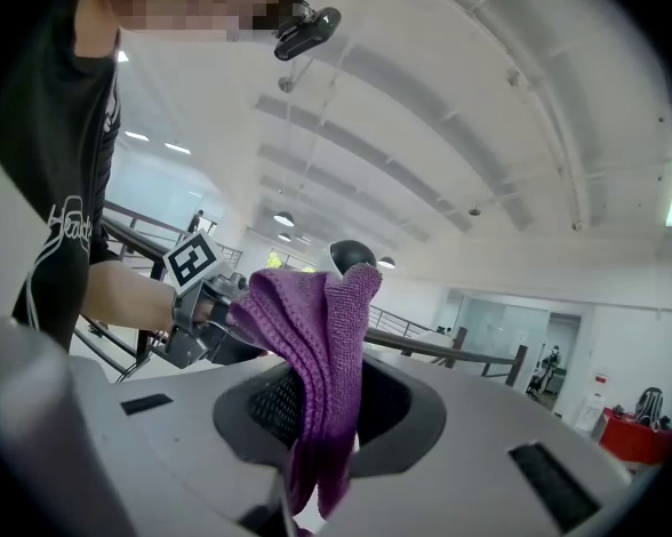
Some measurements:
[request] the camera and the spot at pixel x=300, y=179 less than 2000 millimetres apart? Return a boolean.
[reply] false
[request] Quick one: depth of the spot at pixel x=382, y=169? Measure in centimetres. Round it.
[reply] 328 centimetres
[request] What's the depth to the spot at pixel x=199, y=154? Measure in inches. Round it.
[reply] 90 inches
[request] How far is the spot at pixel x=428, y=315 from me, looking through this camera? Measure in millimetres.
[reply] 4757 millimetres
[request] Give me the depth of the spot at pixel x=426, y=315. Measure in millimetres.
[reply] 4794 millimetres
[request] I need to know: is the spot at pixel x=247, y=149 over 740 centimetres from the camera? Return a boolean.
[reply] false
